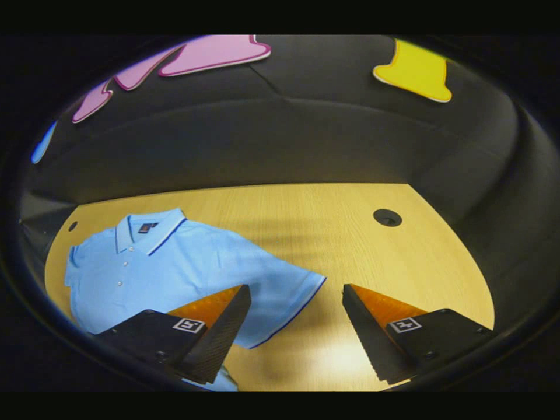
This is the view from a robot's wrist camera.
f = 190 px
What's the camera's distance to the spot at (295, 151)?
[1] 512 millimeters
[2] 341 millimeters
2

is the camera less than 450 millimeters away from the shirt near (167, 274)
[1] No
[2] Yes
2

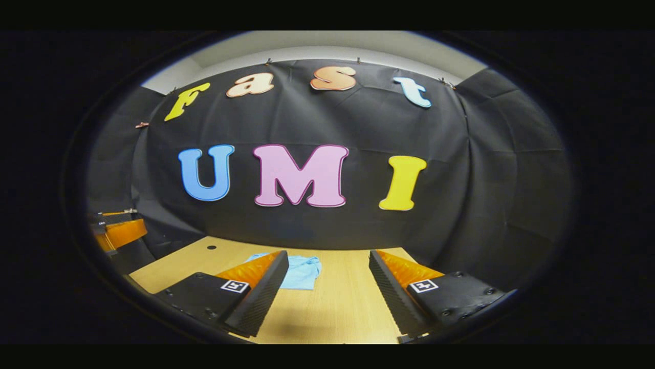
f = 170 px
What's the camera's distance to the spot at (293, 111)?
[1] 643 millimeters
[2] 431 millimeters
1

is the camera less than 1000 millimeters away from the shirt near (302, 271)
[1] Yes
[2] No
1

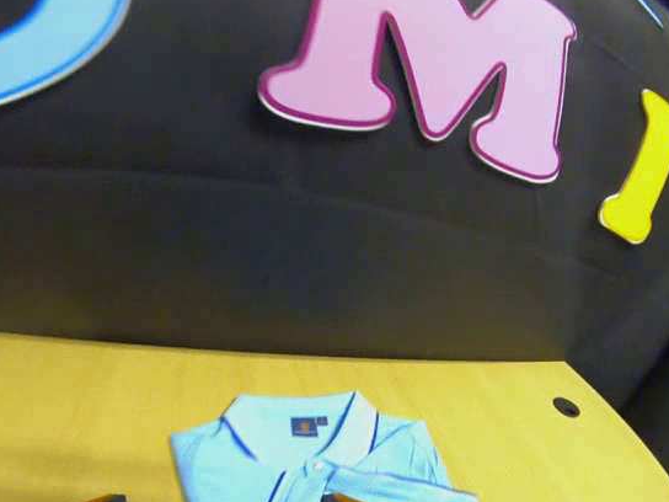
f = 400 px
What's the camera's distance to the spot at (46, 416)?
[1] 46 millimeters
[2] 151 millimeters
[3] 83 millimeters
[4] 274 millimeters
4

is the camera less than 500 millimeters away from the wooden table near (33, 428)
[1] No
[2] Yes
2

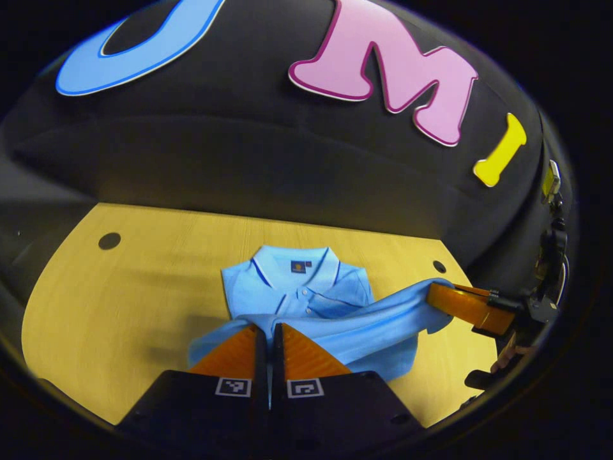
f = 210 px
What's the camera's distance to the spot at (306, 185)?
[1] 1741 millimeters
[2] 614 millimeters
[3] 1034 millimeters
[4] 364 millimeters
4

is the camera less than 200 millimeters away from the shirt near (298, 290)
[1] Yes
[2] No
2

